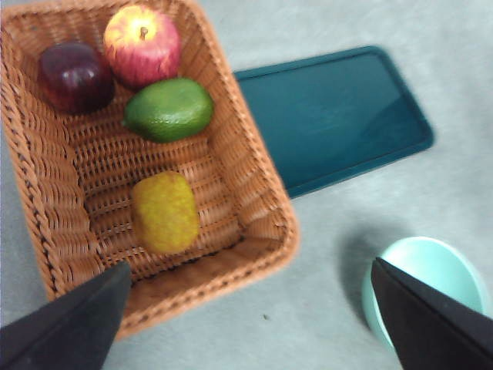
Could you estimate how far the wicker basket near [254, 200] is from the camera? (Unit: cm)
33.0 cm.
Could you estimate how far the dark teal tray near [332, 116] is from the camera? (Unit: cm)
43.5 cm.
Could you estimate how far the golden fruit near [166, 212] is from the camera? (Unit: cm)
28.6 cm.
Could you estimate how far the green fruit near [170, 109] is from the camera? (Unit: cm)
31.6 cm.
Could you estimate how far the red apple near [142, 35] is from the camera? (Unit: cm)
31.4 cm.
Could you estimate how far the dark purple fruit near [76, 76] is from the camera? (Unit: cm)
29.8 cm.
